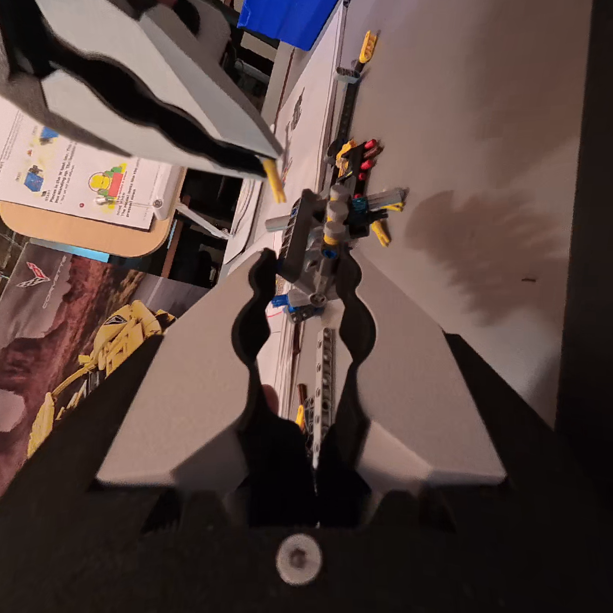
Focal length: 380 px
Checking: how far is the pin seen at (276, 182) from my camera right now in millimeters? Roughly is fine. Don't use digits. One hundred sixty-four millimetres
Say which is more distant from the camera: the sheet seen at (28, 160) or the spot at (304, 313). The sheet seen at (28, 160)
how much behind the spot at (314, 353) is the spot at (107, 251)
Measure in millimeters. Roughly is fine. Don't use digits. Two hundred forty-four millimetres
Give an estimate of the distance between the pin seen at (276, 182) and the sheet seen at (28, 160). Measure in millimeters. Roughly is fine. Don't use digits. Five hundred forty-seven millimetres
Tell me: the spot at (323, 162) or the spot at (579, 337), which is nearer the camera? The spot at (579, 337)
